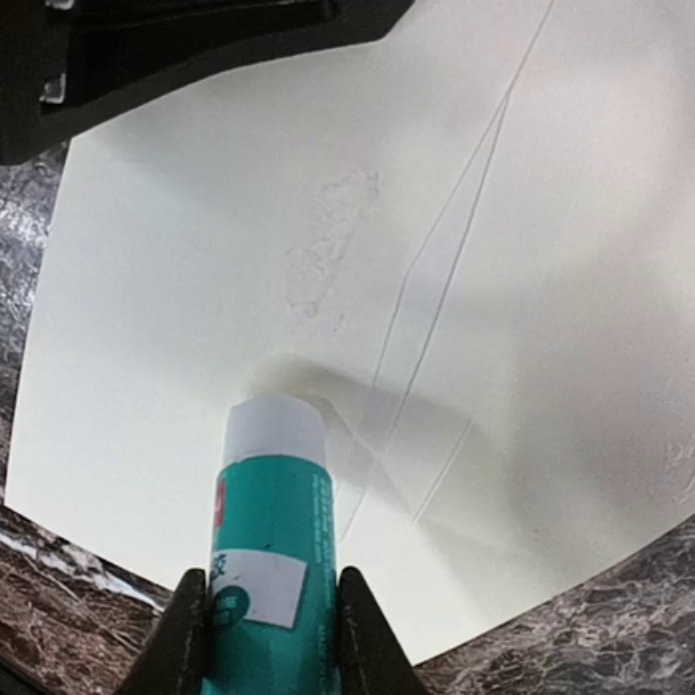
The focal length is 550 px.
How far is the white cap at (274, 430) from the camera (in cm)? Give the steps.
True size: about 1.9 cm
Opposite edges: (227, 430), (324, 432)
Size in pixels = sqrt((324 - 227)^2 + (432 - 430)^2) = 97 px
Distance from the camera = focal length * true size / size in pixels = 550 * 1.9 / 97 = 10.8 cm
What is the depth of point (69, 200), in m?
0.124
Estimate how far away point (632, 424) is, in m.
0.110
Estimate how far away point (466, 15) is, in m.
0.095
